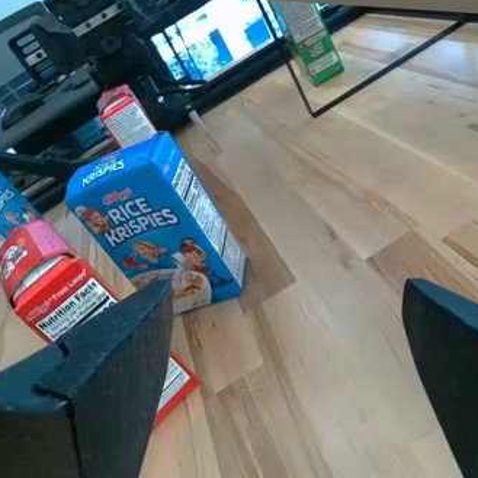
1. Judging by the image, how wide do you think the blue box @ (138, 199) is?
About 7.9 centimeters, judging by the image.
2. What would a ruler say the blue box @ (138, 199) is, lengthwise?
Around 12.7 centimeters long.
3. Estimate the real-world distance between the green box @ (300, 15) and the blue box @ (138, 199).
roughly 35.8 centimeters
